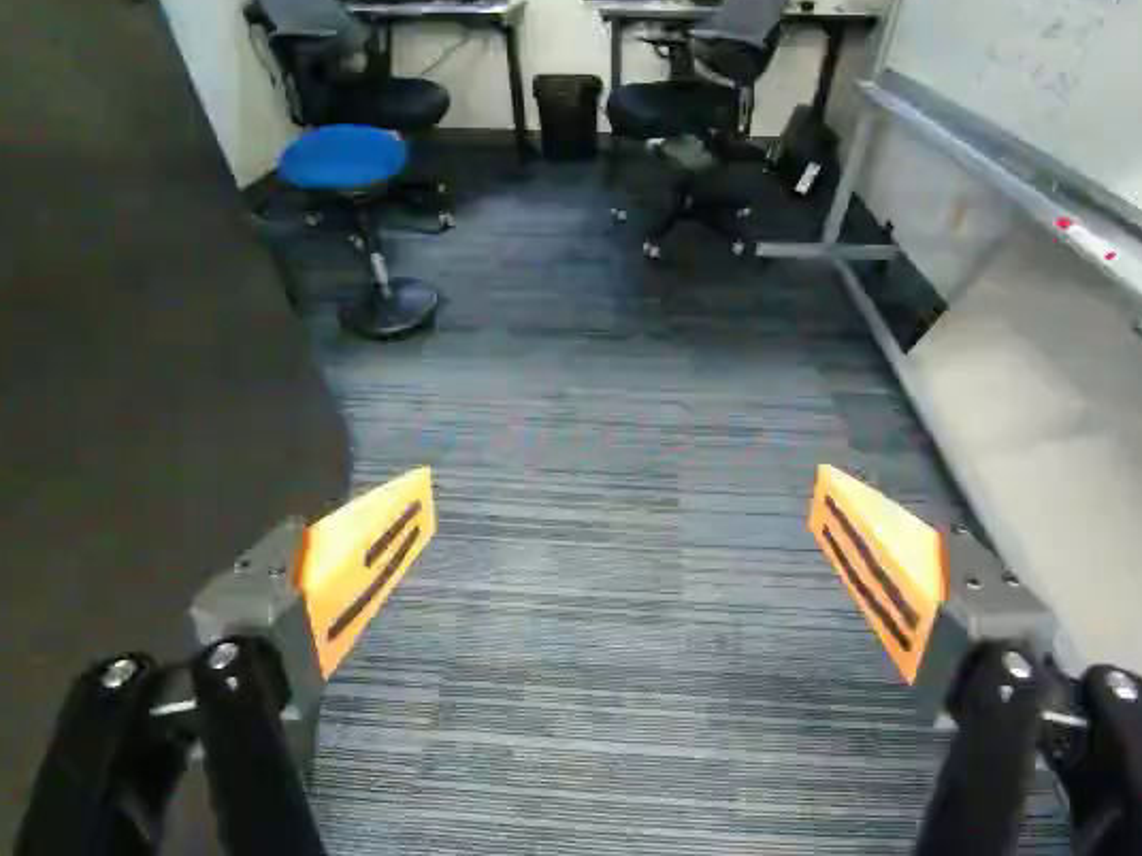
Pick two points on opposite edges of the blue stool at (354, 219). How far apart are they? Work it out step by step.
Actual size ≈ 60.3 cm
Edge pixels: (334, 127), (381, 339)
Size in pixels = √((381 − 334)² + (339 − 127)²) = 217 px
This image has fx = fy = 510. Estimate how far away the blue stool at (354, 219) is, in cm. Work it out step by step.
Distance = focal length × actual size / size in pixels = 510 × 60.3 / 217 = 141.7 cm
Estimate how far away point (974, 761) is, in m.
0.09
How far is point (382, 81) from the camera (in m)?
2.10
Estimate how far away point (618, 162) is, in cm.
289.7
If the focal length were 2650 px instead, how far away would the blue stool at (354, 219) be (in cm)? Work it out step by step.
Distance = focal length × actual size / size in pixels = 2650 × 60.3 / 217 = 736.4 cm
